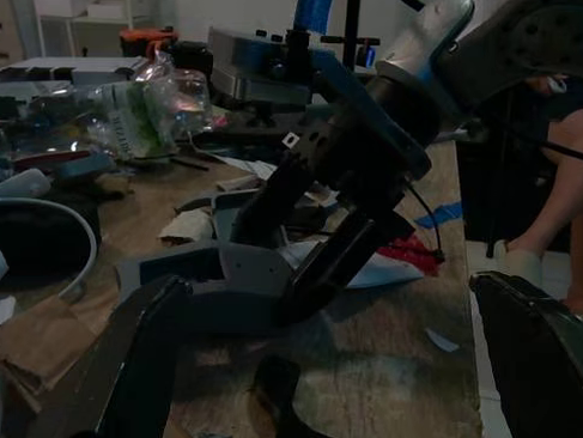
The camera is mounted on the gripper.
<question>Relative to the camera, is the spot at pixel (450, 224) nearer than the spot at pixel (189, 395)?
(A) No
(B) Yes</question>
<answer>A</answer>
<question>Relative to the camera, is the spot at pixel (43, 144) nearer than the spot at pixel (506, 314)?
(A) No
(B) Yes</question>
<answer>A</answer>
<question>How far does the spot at pixel (316, 342) lie from the point of view of this shot?
(A) 1.096 m
(B) 0.537 m
(C) 0.263 m
(D) 0.129 m</question>
<answer>C</answer>
<question>From the camera, how far is the spot at pixel (395, 316)?
(A) 0.285 m
(B) 0.187 m</question>
<answer>A</answer>
<question>How far does the spot at pixel (251, 241) lie from the point of view of this shot?
(A) 0.176 m
(B) 0.883 m
(C) 0.302 m
(D) 0.516 m</question>
<answer>C</answer>
